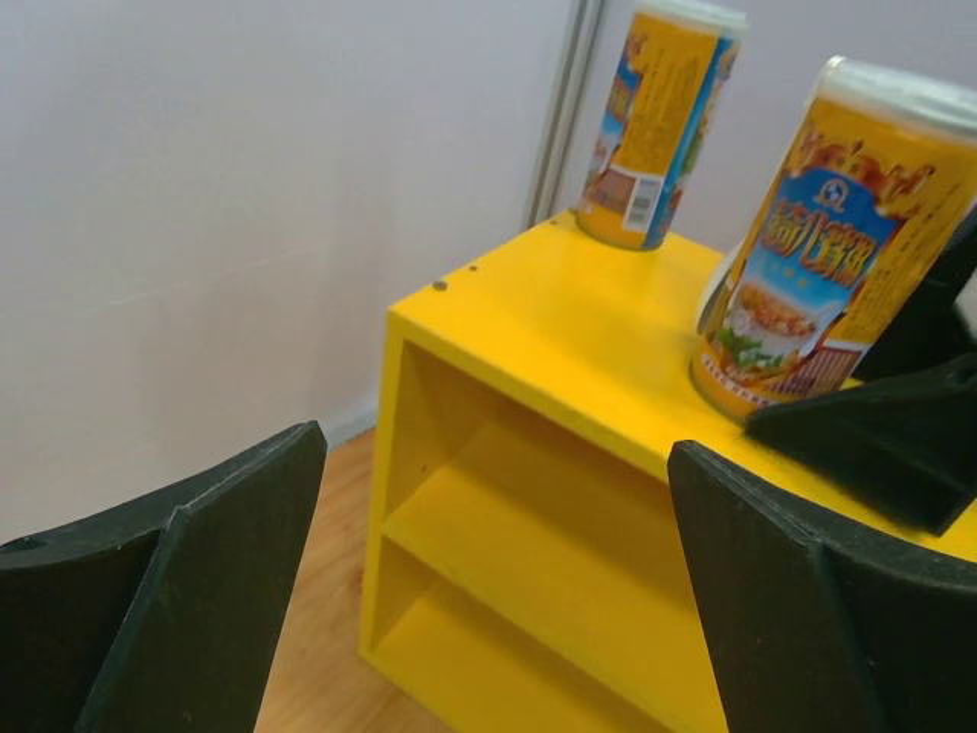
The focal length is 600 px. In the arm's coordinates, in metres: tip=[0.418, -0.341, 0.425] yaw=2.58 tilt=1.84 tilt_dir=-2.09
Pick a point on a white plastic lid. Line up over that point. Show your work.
White plastic lid: at (730, 23)
Going straight down, the gripper lands: below the picture
Error right in the picture ≈ 0.111 m
Error up in the picture ≈ 0.267 m
Picture right, in the arm's axes = (cos(yaw), sin(yaw)) = (cos(2.58), sin(2.58)) = (-0.846, 0.533)
Picture up, in the arm's axes = (-sin(yaw), cos(yaw)) = (-0.533, -0.846)
Move = error right * picture right + error up * picture up = 0.111 * (-0.846, 0.533) + 0.267 * (-0.533, -0.846) = (-0.236, -0.167) m
Target = tip + move = (0.418, -0.341) + (-0.236, -0.167) = (0.182, -0.508) m
Distance to move = sqrt((-0.236)^2 + (-0.167)^2) = 0.289 m
Lined up before moving (within 0.02 m)? 0.289 >= 0.02, so no
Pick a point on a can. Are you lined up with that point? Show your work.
Can: at (680, 52)
Going straight down, the gripper lands: below the picture
Error right in the picture ≈ 0.087 m
Error up in the picture ≈ 0.262 m
Picture right, in the arm's axes = (cos(yaw), sin(yaw)) = (cos(2.58), sin(2.58)) = (-0.846, 0.533)
Picture up, in the arm's axes = (-sin(yaw), cos(yaw)) = (-0.533, -0.846)
Move = error right * picture right + error up * picture up = 0.087 * (-0.846, 0.533) + 0.262 * (-0.533, -0.846) = (-0.213, -0.175) m
Target = tip + move = (0.418, -0.341) + (-0.213, -0.175) = (0.205, -0.516) m
Distance to move = sqrt((-0.213)^2 + (-0.175)^2) = 0.276 m
Lined up (within 0.02 m)? 0.276 >= 0.02, so no
